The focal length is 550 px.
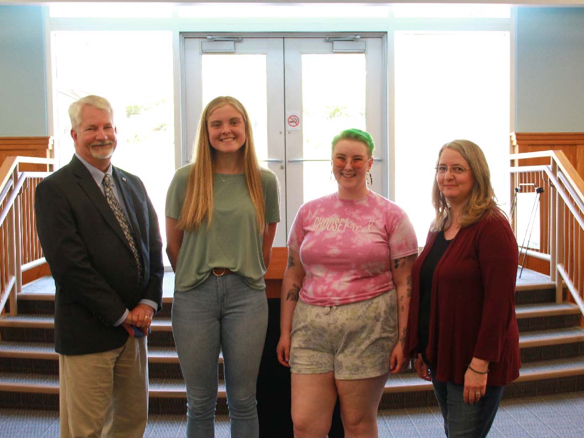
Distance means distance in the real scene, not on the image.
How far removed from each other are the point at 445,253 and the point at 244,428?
94 cm

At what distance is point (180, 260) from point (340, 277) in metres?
0.58

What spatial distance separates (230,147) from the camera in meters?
1.96

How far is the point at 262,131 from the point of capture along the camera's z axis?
5661 millimetres

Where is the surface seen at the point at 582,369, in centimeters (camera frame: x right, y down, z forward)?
(206, 107, 391)

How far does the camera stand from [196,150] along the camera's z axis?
2.01 m

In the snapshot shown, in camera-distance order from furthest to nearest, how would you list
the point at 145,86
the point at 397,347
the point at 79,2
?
the point at 145,86, the point at 79,2, the point at 397,347

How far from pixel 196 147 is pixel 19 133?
3991 mm

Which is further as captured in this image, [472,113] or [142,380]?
[472,113]

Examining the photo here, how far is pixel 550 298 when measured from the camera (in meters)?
4.52

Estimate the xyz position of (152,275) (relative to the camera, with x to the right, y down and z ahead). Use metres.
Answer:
(-0.52, 0.21, 2.05)

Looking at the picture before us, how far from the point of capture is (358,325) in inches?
73.5

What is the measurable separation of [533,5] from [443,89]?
1275mm

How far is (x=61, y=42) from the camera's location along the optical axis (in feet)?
18.0

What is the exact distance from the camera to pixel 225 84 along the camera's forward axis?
222 inches

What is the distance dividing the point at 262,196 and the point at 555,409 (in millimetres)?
2746

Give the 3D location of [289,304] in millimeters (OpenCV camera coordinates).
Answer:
(-8, 319, 2045)

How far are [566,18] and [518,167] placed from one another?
1.60m

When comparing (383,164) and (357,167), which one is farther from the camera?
(383,164)

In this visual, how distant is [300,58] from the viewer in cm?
563

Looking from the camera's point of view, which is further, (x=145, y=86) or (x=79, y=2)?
(x=145, y=86)

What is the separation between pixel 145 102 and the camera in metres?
5.77

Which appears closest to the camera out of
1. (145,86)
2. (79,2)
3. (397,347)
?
(397,347)
